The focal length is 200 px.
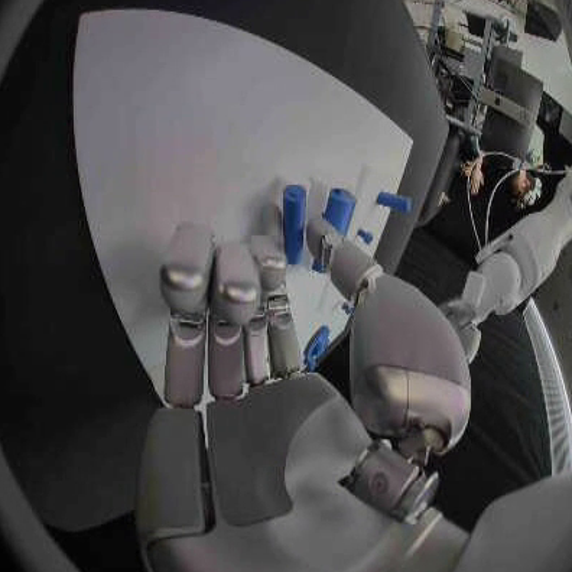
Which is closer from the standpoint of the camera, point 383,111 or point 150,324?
point 150,324

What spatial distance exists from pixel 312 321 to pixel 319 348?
74 millimetres

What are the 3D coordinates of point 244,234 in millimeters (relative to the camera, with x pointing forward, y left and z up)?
(129, 28, 28)

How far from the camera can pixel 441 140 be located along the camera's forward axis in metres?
0.397

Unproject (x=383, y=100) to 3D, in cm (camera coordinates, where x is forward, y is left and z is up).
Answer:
(15.3, -10.3, 16.0)

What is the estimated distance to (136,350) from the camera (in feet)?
0.363

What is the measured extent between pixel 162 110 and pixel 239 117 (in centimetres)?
4.0

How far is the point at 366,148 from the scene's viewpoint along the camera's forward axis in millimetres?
168

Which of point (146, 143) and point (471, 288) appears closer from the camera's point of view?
point (146, 143)

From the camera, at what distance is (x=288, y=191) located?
12.1 centimetres

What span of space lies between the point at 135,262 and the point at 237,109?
0.084 metres

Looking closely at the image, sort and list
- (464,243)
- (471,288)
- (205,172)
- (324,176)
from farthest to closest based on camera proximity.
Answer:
(464,243), (471,288), (324,176), (205,172)

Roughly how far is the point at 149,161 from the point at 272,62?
7.6 cm

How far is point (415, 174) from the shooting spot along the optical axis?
13.20 inches

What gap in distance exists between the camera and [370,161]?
0.185 metres

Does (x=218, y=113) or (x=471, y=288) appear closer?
(x=218, y=113)

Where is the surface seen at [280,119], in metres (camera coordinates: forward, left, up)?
(0.101, 0.005, 0.081)

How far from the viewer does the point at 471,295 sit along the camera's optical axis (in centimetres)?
23.8

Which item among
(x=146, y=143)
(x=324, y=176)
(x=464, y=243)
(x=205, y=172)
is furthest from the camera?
(x=464, y=243)

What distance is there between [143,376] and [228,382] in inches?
3.76

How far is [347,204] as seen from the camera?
0.138m

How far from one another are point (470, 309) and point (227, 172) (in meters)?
0.384

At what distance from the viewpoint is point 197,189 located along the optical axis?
9.3 cm
